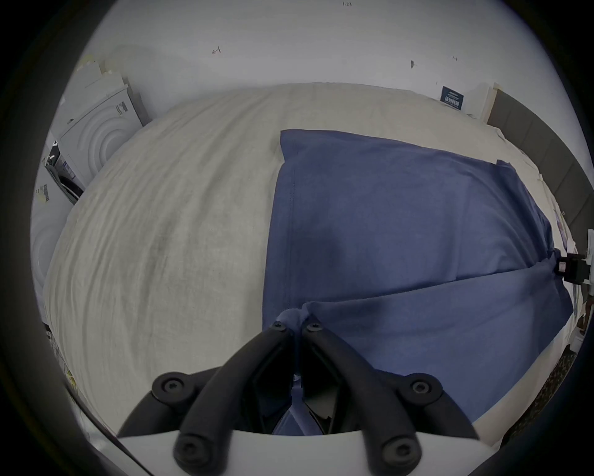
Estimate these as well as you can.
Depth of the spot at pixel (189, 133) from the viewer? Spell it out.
thirty-one centimetres
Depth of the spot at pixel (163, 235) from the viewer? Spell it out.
sixteen centimetres
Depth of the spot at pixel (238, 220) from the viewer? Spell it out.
sixteen centimetres
